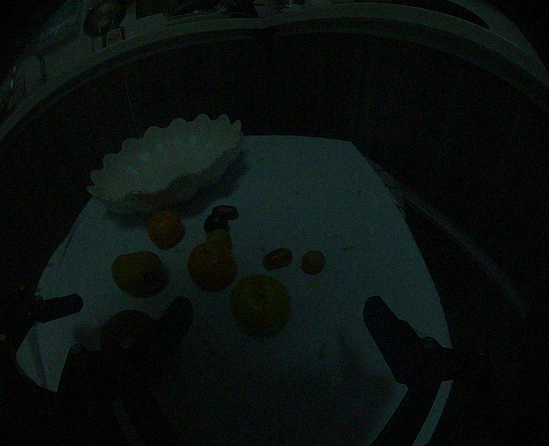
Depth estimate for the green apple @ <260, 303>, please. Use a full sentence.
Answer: The range from the camera to the green apple @ <260, 303> is 15 centimetres.
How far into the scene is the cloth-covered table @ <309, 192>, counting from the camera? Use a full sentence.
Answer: The cloth-covered table @ <309, 192> sits 29 centimetres from the camera.
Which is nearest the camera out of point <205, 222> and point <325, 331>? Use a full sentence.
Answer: Weighing point <205, 222> against point <325, 331> for camera distance, the nearer is point <325, 331>.
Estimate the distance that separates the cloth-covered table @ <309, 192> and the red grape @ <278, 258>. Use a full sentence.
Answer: The segment joining the cloth-covered table @ <309, 192> and the red grape @ <278, 258> has a length of 13 centimetres.
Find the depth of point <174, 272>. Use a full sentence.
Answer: The z-distance from the camera to point <174, 272> is 21 centimetres.
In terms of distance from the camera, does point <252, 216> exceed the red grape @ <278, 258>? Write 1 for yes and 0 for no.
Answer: 1
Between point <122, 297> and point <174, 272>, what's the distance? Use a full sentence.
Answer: Point <122, 297> and point <174, 272> are 7 centimetres apart.
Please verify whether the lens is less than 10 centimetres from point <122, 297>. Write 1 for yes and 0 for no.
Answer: 0
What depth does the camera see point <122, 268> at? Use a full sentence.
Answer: By my estimate, point <122, 268> is 18 centimetres from the camera.
